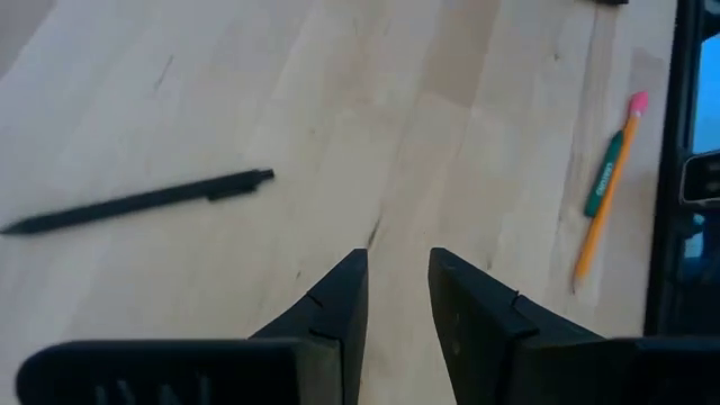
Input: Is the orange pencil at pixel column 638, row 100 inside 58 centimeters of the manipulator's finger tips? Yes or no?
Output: Yes
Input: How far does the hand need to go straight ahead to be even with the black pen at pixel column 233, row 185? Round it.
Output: 12 centimeters
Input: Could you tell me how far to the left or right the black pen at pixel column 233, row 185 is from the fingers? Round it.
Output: 9 centimeters left
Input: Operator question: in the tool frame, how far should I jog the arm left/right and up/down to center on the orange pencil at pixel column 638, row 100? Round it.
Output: 24 centimeters right and 3 centimeters up
